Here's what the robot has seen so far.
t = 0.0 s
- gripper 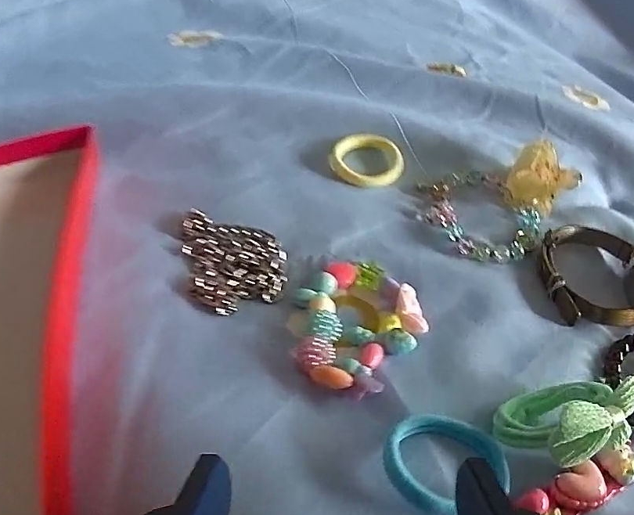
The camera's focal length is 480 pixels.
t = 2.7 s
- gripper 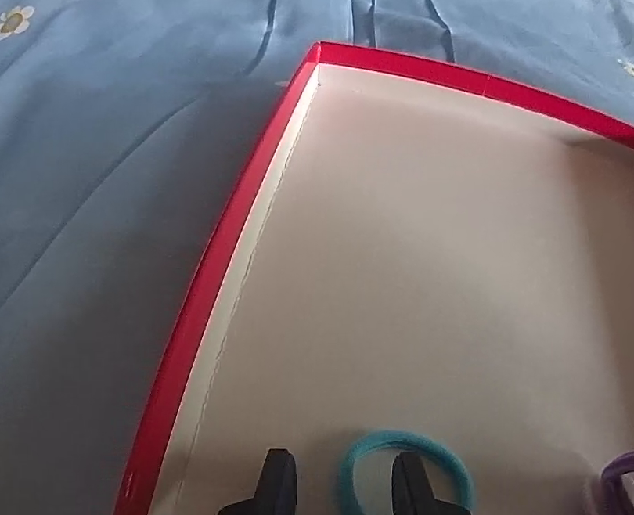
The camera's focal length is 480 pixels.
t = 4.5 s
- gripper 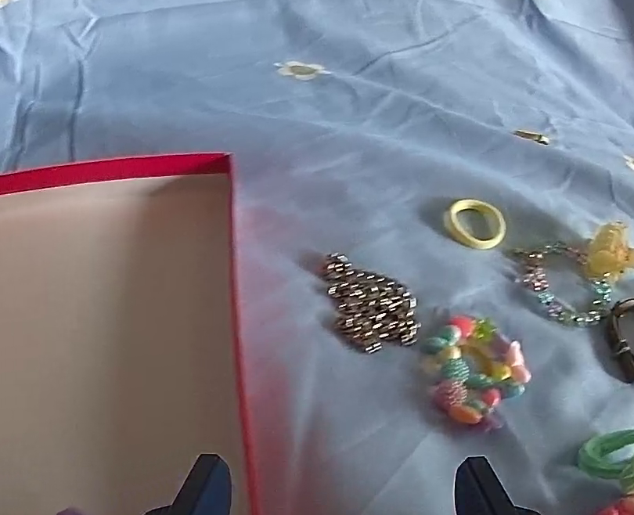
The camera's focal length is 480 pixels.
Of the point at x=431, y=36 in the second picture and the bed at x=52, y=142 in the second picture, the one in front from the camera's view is the bed at x=52, y=142 in the second picture.
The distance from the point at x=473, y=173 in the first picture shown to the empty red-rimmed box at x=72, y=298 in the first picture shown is two hundred six millimetres.
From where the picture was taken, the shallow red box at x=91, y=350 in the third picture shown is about two hundred eight millimetres away.
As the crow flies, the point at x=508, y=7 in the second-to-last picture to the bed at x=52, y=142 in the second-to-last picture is three hundred eighty-four millimetres.
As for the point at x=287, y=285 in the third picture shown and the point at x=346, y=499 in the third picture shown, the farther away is the point at x=287, y=285 in the third picture shown.
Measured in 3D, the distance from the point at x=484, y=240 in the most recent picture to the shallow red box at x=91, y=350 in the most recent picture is two hundred twenty-six millimetres.
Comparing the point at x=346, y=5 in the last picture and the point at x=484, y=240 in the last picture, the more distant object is the point at x=346, y=5 in the last picture.
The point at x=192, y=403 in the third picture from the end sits one hundred fifty-four millimetres from the camera.
